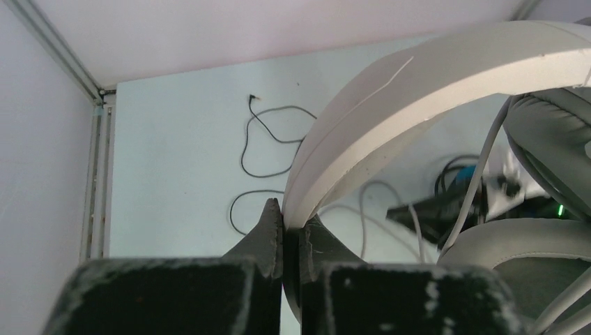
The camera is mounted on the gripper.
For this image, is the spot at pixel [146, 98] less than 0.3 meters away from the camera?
no

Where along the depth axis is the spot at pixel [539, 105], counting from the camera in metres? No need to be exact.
The camera sees the spot at pixel [539, 105] at a depth of 0.11 meters.

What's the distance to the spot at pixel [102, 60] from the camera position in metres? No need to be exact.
The depth at the spot at pixel [102, 60] is 0.68 meters.

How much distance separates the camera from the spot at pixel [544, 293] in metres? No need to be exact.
The depth of the spot at pixel [544, 293] is 0.15 meters.

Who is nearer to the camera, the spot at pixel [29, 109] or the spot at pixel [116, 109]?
The spot at pixel [29, 109] and the spot at pixel [116, 109] differ in depth, and the closer of them is the spot at pixel [29, 109].

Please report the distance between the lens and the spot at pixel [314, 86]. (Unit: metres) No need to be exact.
The spot at pixel [314, 86] has a depth from the camera of 0.74 meters.

